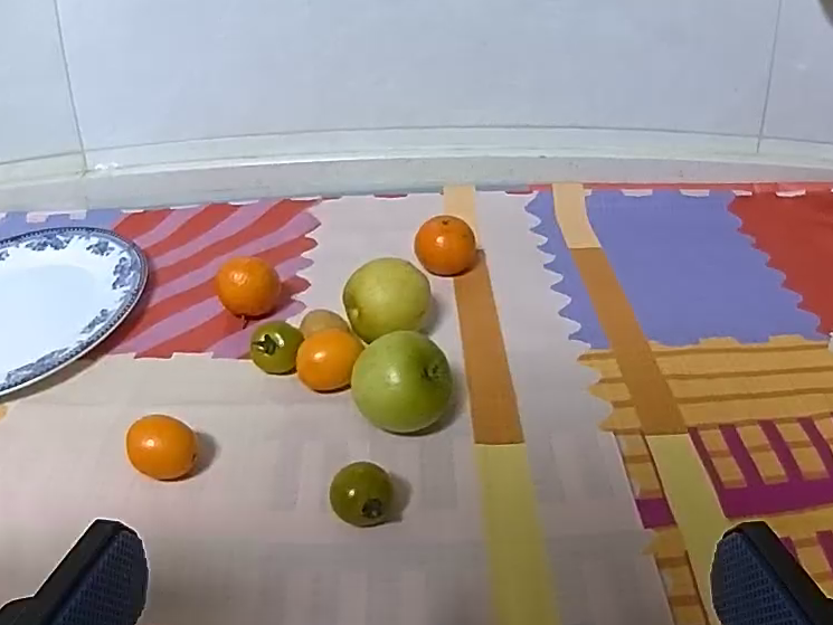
**Question:** Estimate depth: the blue-rimmed white plate. A rough figure will do.
**Answer:** 17 inches.

**Question:** Give your best guess for how wide the green fruit at (404, 387) is. A rough figure will do.
**Answer:** 2 inches.

